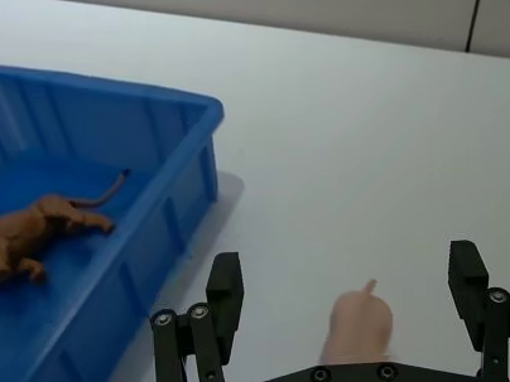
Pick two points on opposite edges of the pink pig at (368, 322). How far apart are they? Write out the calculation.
Physical size ≈ 2.9 cm
Endpoints: (330, 322), (393, 322)
Apparent size = 393 - 330 = 63 px
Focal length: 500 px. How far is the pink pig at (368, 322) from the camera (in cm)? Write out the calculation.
Depth = focal length × physical size / apparent size = 500 × 2.9 / 63 = 23.0 cm
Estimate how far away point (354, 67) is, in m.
0.492
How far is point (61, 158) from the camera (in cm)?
36.8
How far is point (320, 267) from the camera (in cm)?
30.4
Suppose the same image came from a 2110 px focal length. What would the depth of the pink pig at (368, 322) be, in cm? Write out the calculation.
Depth = focal length × physical size / apparent size = 2110 × 2.9 / 63 = 97.1 cm
